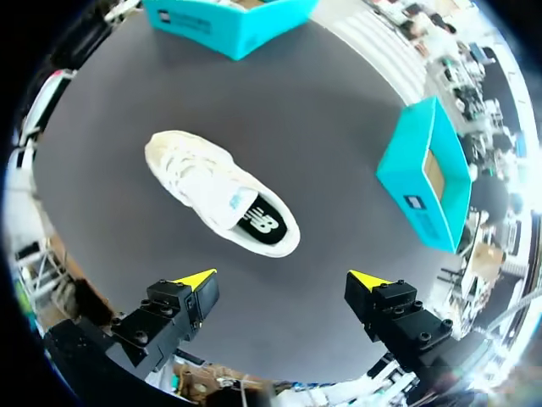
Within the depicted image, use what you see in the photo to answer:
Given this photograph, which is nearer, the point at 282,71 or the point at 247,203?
the point at 247,203

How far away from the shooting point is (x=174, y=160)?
20.3 cm

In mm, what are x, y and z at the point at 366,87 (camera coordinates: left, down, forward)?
(-229, -332, 368)

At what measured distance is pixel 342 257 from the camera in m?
0.379

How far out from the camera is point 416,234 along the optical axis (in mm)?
456

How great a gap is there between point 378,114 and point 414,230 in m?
0.367

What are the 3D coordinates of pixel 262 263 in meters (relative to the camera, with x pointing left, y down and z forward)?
(0.040, 0.105, 0.331)

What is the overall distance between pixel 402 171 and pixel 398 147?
9.3 centimetres

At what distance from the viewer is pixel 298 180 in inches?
13.27

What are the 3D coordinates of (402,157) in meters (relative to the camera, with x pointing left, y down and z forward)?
(-0.266, -0.113, 0.319)

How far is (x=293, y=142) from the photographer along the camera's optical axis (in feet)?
1.078

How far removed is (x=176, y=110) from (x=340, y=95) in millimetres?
362

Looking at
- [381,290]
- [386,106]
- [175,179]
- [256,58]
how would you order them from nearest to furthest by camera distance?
[381,290]
[175,179]
[256,58]
[386,106]

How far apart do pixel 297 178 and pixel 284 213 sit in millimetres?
113

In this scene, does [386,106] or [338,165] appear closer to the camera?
[338,165]

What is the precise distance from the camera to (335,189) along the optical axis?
0.360m

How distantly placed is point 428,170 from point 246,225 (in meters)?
0.602

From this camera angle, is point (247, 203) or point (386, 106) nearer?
point (247, 203)

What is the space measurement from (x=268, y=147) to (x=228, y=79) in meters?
0.176

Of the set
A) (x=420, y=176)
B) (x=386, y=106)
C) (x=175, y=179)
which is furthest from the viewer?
(x=386, y=106)

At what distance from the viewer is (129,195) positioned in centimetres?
25.1

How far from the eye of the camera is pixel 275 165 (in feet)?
1.061

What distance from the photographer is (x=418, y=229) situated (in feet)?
1.404
